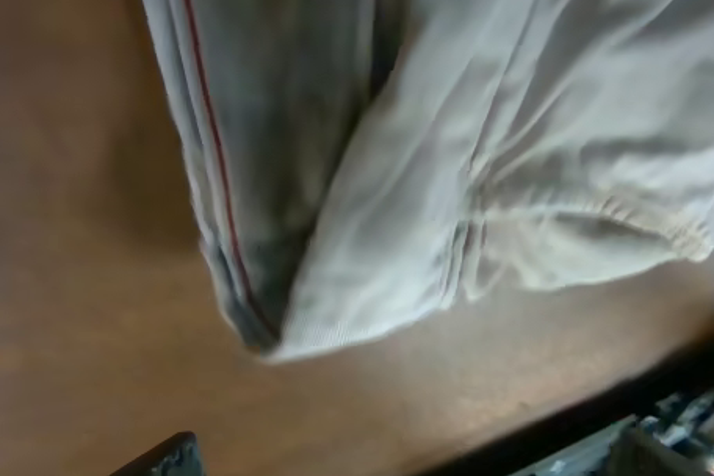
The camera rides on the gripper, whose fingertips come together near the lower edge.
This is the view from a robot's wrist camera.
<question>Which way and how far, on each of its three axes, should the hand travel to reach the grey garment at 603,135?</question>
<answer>Reaching the grey garment at 603,135 means the fingers travel 5.3 centimetres to the right, 4.6 centimetres up and 7.0 centimetres forward.</answer>
